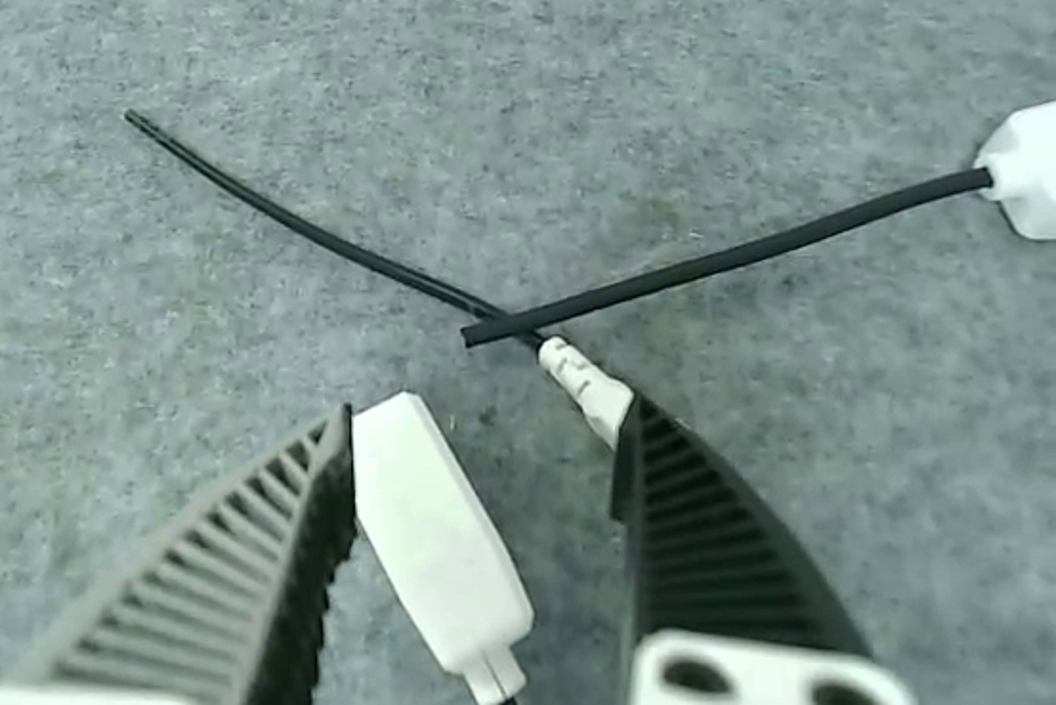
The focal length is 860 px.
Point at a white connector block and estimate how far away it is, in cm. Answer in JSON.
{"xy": [442, 541], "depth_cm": 15.7}
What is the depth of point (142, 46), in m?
0.25
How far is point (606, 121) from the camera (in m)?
0.23
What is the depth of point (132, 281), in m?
0.21
